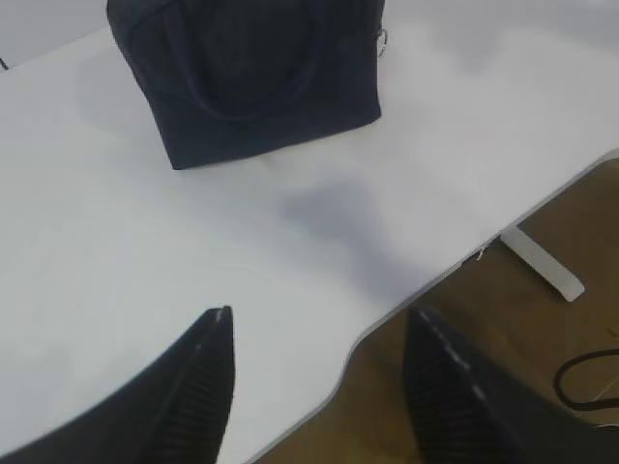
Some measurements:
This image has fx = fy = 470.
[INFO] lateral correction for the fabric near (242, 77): Left.
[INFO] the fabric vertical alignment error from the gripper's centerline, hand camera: 3.8 centimetres up.
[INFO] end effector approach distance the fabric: 31.1 centimetres.
